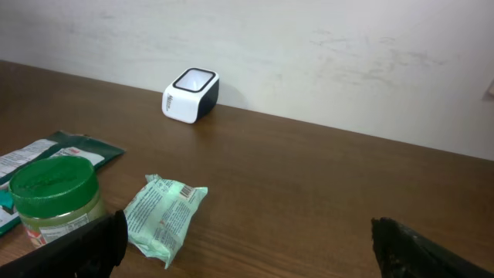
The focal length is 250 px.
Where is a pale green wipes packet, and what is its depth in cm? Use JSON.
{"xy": [160, 211], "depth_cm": 26.8}
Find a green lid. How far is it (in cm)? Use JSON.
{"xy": [54, 185], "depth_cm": 20.6}
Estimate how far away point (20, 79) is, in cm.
65.4
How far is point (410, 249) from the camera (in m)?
0.07
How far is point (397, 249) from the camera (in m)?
0.08
